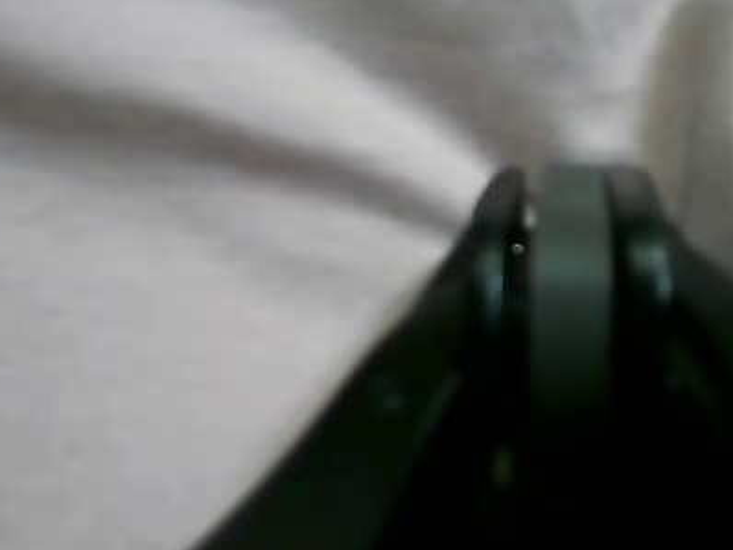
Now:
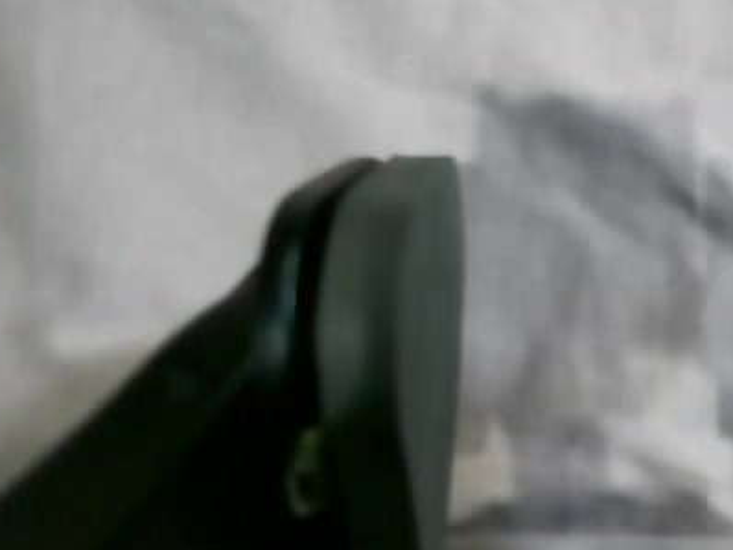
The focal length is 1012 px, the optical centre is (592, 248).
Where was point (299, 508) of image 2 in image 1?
on the gripper
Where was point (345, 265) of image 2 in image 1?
on the gripper
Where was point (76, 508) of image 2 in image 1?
on the gripper
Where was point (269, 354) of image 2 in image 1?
on the gripper
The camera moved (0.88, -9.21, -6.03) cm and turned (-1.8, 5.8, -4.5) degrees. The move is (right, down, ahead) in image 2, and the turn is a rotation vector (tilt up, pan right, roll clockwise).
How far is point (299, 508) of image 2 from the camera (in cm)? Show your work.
In image 1: it moves with the camera, so can't triangulate
Estimated depth ≈ 8.7 cm
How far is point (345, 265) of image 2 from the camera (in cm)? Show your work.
In image 1: it moves with the camera, so can't triangulate
Estimated depth ≈ 8.8 cm
